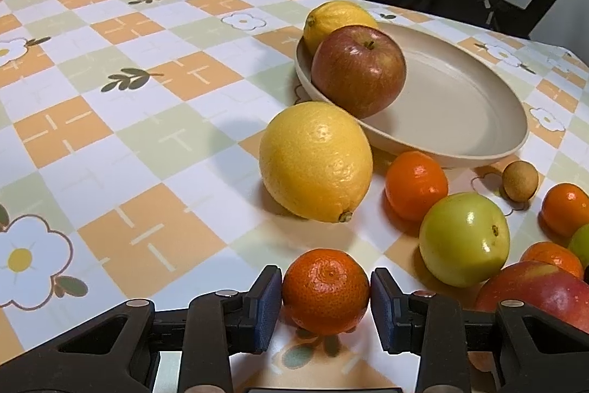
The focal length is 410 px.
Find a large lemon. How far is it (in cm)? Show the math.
Pixel: (315, 152)
Endpoints: (304, 218), (326, 104)
Size in the image = sqrt((326 - 304)**2 + (218 - 104)**2) = 116 px
True size ~ 5.7 cm
Depth = focal length * true size / size in the image = 410 * 5.7 / 116 = 20.1 cm
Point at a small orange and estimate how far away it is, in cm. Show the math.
Pixel: (327, 289)
Endpoints: (325, 248), (325, 335)
Size in the image = 335 - 248 = 87 px
True size ~ 3.3 cm
Depth = focal length * true size / size in the image = 410 * 3.3 / 87 = 15.6 cm
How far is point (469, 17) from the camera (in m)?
1.212
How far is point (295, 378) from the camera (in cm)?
15.3
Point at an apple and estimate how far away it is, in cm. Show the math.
Pixel: (360, 69)
Endpoints: (320, 42), (398, 94)
Size in the image = sqrt((398 - 320)**2 + (94 - 42)**2) = 94 px
True size ~ 6.0 cm
Depth = focal length * true size / size in the image = 410 * 6.0 / 94 = 26.2 cm
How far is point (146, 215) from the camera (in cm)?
19.5
